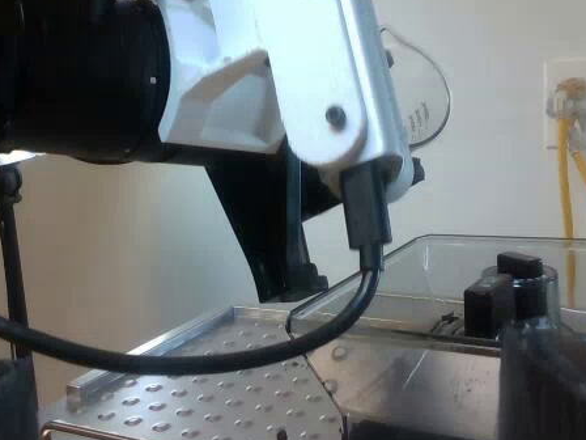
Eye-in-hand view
Of the two, the bean hopper at (559, 269) and the surface at (555, 181), the one nearest the camera is the bean hopper at (559, 269).
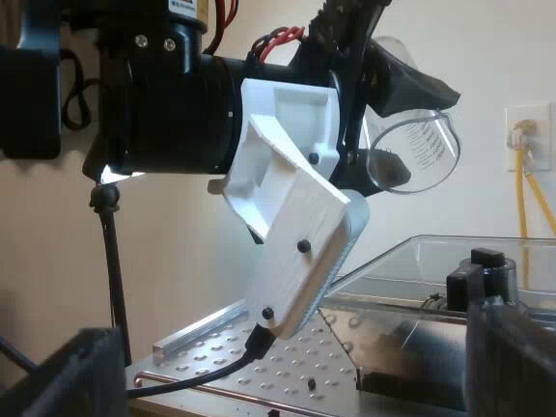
Of the two, the surface at (86, 264) and the perforated metal plate at (284, 368), the one nearest the camera is the perforated metal plate at (284, 368).
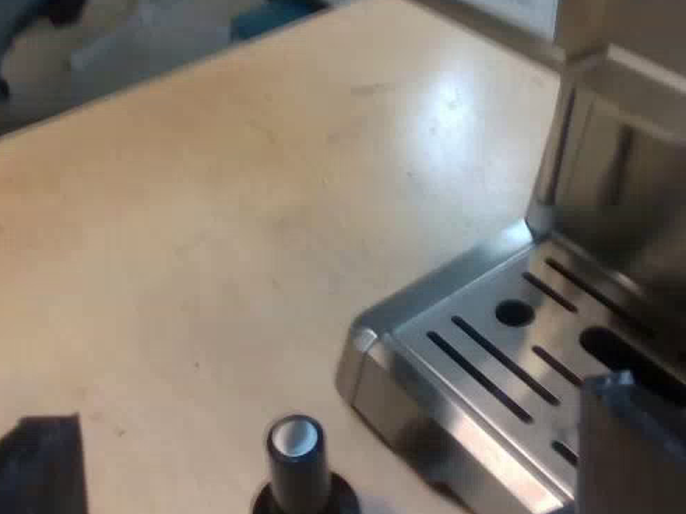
Of the two, the black-knobbed tamper at (303, 481) and the surface at (549, 232), the one nearest the camera is the black-knobbed tamper at (303, 481).
